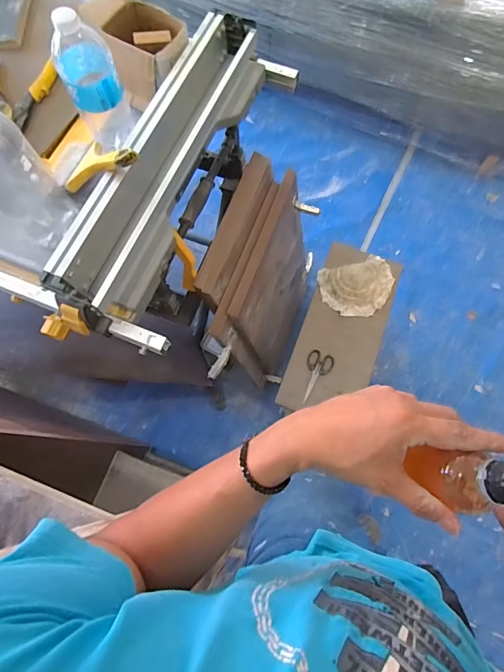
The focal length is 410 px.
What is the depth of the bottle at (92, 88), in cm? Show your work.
Endpoints: (54, 9), (124, 143)
Physical size ≈ 23.0 cm
Apparent size = sqrt((124 - 54)^2 + (143 - 9)^2) = 151 px
Distance = focal length * physical size / apparent size = 410 * 23.0 / 151 = 62.5 cm
